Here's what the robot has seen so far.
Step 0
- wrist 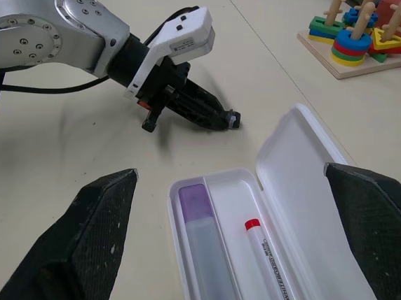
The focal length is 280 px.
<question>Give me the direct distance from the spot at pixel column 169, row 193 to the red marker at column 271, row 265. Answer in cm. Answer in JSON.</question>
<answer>{"answer_cm": 11.7}</answer>
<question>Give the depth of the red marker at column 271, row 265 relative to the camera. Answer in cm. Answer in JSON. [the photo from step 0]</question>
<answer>{"answer_cm": 24.1}</answer>
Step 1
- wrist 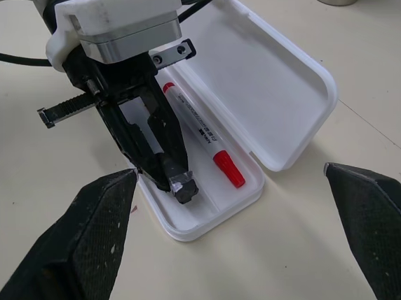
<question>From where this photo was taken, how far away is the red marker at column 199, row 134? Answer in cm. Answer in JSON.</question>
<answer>{"answer_cm": 26.0}</answer>
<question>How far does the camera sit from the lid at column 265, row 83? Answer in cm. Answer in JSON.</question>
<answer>{"answer_cm": 21.9}</answer>
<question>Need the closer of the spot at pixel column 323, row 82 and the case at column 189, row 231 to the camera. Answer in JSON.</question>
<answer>{"answer": "spot at pixel column 323, row 82"}</answer>
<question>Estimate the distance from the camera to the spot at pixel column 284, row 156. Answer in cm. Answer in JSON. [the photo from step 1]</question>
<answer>{"answer_cm": 22.4}</answer>
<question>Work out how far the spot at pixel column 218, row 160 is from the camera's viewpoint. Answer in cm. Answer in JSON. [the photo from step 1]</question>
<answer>{"answer_cm": 23.8}</answer>
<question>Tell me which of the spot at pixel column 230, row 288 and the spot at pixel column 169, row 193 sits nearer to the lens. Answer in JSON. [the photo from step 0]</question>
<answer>{"answer": "spot at pixel column 230, row 288"}</answer>
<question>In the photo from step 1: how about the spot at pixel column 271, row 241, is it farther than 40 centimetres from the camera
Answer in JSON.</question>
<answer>{"answer": false}</answer>
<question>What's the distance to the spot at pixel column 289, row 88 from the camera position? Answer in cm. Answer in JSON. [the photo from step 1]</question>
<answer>{"answer_cm": 20.1}</answer>
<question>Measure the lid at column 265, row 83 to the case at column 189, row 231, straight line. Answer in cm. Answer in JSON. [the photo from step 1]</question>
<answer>{"answer_cm": 13.2}</answer>
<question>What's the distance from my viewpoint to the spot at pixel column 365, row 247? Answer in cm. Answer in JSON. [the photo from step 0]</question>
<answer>{"answer_cm": 7.7}</answer>
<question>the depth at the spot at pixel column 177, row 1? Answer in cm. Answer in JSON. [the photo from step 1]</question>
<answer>{"answer_cm": 13.0}</answer>
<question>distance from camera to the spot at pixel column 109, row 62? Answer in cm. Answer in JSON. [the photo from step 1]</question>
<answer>{"answer_cm": 13.6}</answer>
